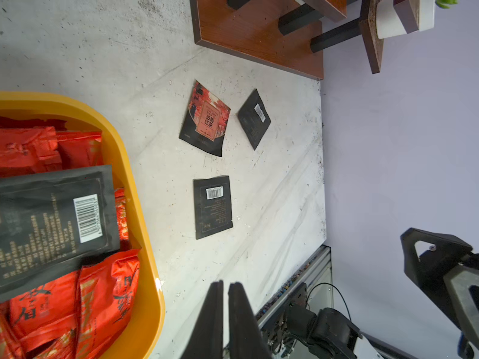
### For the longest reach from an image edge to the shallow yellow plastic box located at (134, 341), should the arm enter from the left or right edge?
Right

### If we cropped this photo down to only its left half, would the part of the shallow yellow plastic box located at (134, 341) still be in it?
Yes

